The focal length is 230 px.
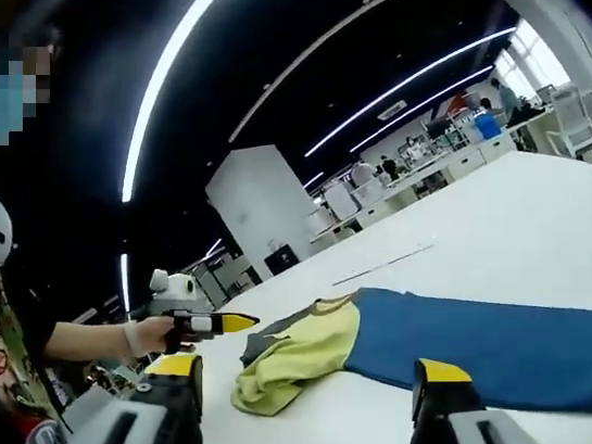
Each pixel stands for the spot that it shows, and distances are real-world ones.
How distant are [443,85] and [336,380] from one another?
6800 millimetres

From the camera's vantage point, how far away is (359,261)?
64.7 centimetres

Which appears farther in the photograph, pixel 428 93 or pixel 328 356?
pixel 428 93

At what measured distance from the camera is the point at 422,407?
0.055 m

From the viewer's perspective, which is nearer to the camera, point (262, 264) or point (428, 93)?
point (262, 264)

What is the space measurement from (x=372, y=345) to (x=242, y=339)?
18.44 inches

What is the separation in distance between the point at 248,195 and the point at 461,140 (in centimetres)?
482.2

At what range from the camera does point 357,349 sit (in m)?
0.238

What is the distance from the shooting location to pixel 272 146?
3910mm

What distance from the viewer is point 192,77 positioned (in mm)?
1839

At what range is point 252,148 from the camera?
3.554 meters

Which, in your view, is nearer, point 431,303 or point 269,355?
point 431,303

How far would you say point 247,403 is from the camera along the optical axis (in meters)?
0.234

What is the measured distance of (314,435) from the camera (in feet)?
0.459

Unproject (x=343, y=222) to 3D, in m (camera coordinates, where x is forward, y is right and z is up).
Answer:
(2.605, 0.550, 0.005)

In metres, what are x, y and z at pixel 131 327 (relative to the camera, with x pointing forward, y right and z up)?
(0.278, -0.276, -0.161)

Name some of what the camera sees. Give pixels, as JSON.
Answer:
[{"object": "blue sleeve", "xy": [498, 351]}]

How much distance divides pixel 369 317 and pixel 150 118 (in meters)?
2.343
